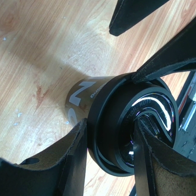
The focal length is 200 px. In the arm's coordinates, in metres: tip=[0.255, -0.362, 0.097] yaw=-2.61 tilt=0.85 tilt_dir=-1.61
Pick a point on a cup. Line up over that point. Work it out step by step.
Cup: pixel (79, 96)
Spot straight below the gripper: (110, 125)
Error right in the image ≈ -0.005 m
Error up in the image ≈ 0.016 m
Image right, in the arm's axes = (cos(yaw), sin(yaw)) = (cos(-2.61), sin(-2.61)) = (-0.862, -0.507)
Image up, in the arm's axes = (-sin(yaw), cos(yaw)) = (0.507, -0.862)
Move = error right * image right + error up * image up = -0.005 * (-0.862, -0.507) + 0.016 * (0.507, -0.862) = (0.012, -0.011) m
Target = tip + move = (0.255, -0.362) + (0.012, -0.011) = (0.267, -0.373) m
Length of the move = sqrt(0.012^2 + (-0.011)^2) = 0.016 m
Lined up before the move (within 0.02 m)? 0.016 < 0.02, so yes
